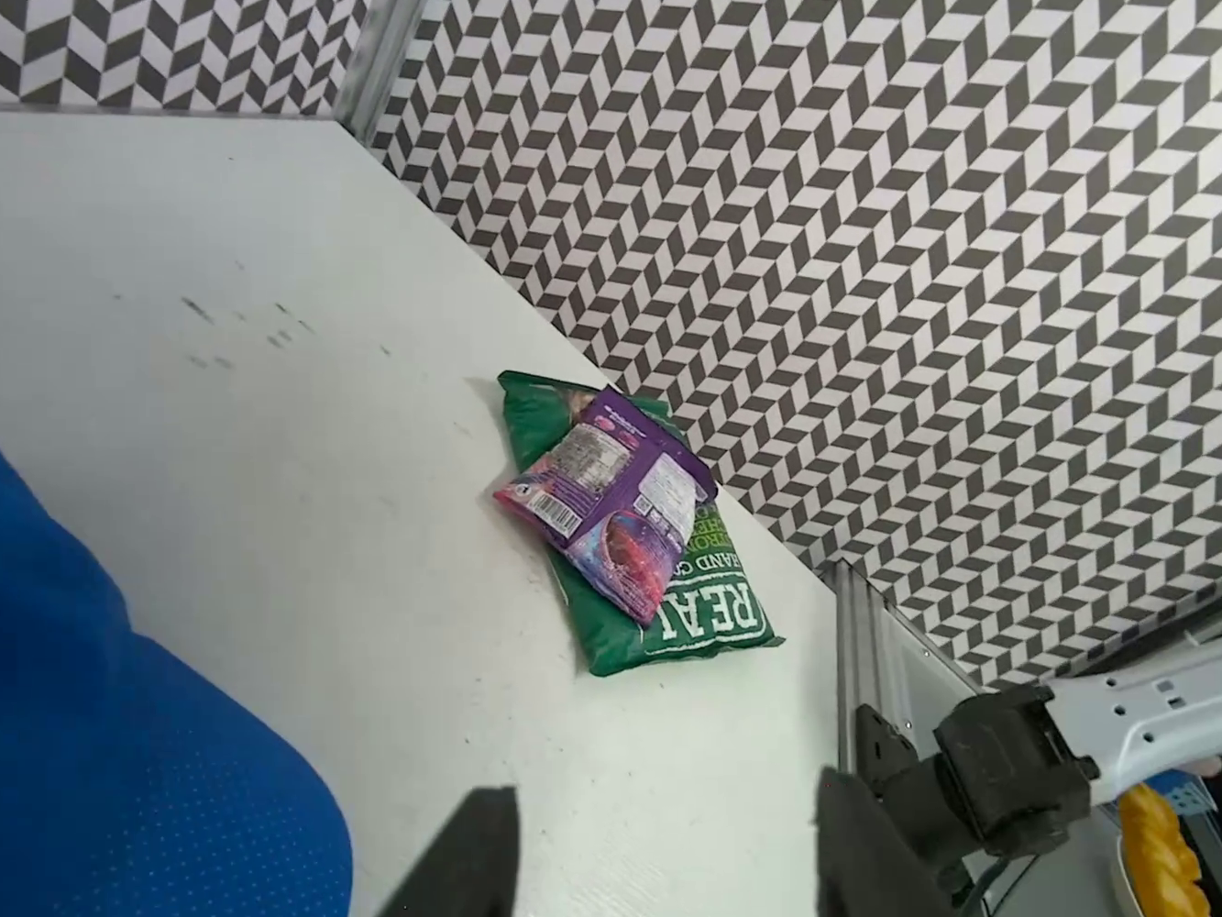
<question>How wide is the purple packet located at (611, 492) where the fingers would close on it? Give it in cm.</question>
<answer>Probably around 11.7 centimeters.</answer>
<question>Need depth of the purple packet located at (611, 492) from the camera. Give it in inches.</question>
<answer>Depth: 17.7 inches.</answer>
